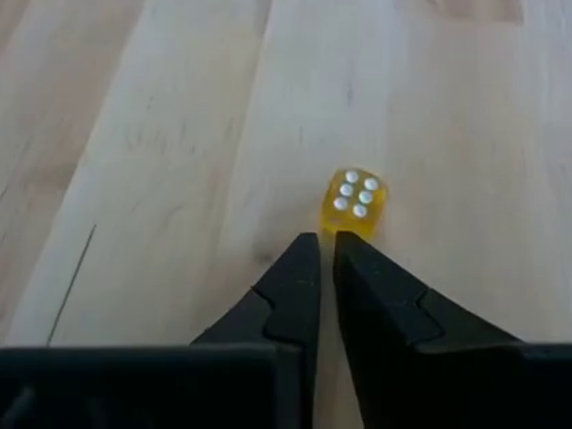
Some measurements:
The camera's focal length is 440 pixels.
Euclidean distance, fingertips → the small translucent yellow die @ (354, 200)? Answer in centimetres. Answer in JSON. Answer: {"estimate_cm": 1.5}
